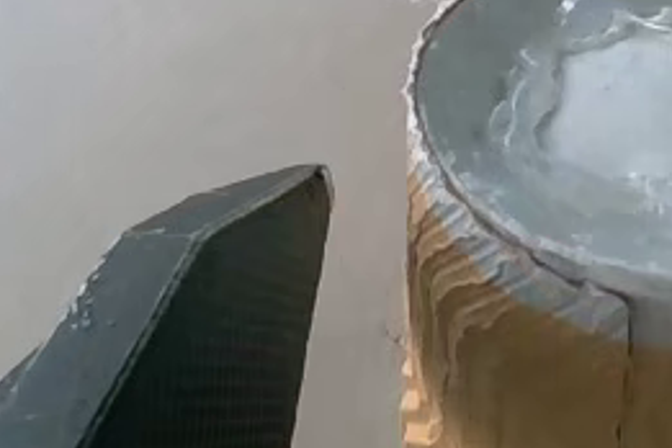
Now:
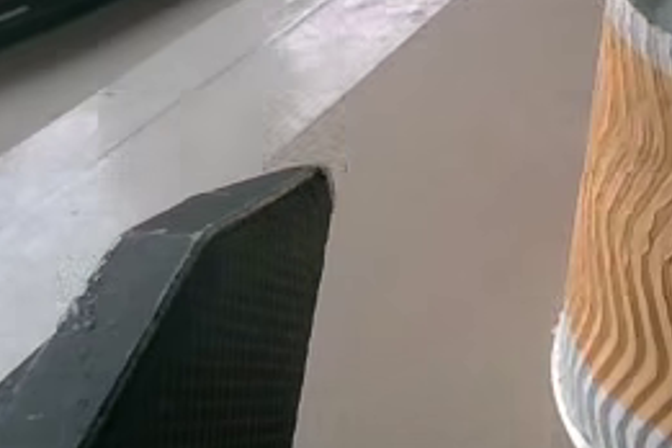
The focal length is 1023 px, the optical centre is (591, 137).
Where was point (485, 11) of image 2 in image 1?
out of view
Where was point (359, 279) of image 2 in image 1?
[42, 81]
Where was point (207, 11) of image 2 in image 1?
out of view
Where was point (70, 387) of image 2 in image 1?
on the gripper
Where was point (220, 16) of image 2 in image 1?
out of view
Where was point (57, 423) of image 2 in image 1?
on the gripper
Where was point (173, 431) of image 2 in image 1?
on the gripper
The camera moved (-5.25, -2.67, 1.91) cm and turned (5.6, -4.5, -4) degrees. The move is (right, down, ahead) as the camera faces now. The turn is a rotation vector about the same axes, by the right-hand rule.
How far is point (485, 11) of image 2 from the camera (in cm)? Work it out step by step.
Same point in image 1: out of view, so can't triangulate
Depth ≈ 29.2 cm
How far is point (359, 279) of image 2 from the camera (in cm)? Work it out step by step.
Same point in image 1: (42, 81)
Lens distortion: small
Without the rotation = (42, 81) rotated by (-5.6, 4.5, 4) degrees = (144, 147)
Shift in x = 144 - 359 = -215 px
Pixels from centre = 144 - 591 = -447 px
Depth = (focal length × move right - pixels from centre × move ahead) / shift = (1023 × (-5.25) - (-447) × 1.91) / (-215) = (-5370.75 - (-853.77)) / (-215) = -4516.98 / (-215) = 21.0 cm
